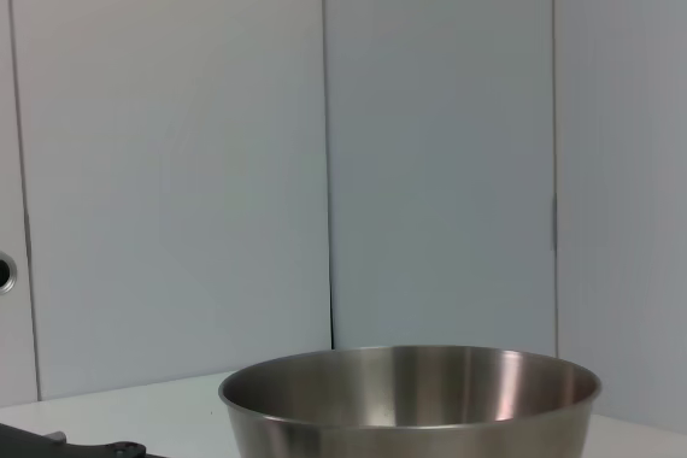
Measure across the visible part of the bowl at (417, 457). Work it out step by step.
Real span ≈ 17.7 cm
Edge pixels: (241, 456), (580, 456)
Span in pixels = 580 - 241 = 339 px
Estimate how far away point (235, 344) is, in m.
0.942
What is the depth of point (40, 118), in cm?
78.1
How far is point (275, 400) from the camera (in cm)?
48.2
